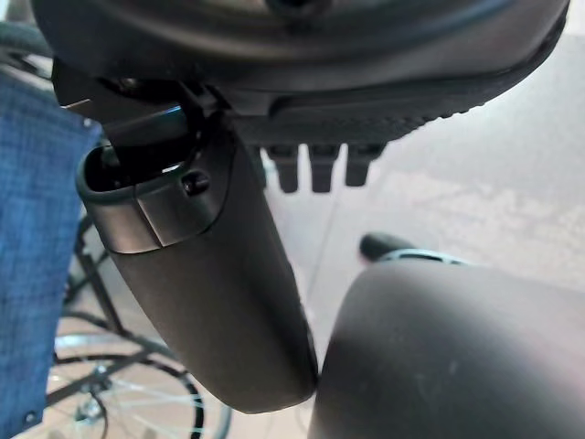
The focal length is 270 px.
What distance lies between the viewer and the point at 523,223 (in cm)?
50.7

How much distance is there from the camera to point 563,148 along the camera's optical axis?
1.574ft

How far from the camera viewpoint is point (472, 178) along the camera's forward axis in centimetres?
52.4

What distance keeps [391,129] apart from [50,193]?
427 millimetres

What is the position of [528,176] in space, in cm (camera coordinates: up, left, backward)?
(9.5, -43.4, -49.9)

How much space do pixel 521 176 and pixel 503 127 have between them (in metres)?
0.10

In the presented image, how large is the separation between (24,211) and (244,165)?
0.40 meters

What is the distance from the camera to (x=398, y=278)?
0.09 metres

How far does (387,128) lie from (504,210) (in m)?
0.58

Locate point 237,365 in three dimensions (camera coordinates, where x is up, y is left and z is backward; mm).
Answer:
(-39, 15, -79)

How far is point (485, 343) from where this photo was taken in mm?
62

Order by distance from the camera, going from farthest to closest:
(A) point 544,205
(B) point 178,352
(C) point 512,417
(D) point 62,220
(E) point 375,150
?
(A) point 544,205
(D) point 62,220
(E) point 375,150
(B) point 178,352
(C) point 512,417

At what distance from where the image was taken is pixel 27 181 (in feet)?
1.06

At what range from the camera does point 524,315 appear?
8.0 centimetres

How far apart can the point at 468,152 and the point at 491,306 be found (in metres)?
0.56

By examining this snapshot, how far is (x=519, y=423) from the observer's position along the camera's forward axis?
49 millimetres

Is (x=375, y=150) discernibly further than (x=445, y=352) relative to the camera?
Yes

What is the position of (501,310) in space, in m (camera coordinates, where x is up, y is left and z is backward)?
(-0.018, -0.046, -0.060)

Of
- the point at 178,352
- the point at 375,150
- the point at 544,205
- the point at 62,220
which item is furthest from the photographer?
the point at 544,205

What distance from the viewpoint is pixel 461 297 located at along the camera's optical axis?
72 millimetres

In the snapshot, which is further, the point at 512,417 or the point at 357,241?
the point at 357,241

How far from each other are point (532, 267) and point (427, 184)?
242 mm

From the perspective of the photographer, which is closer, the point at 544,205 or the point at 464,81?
the point at 464,81
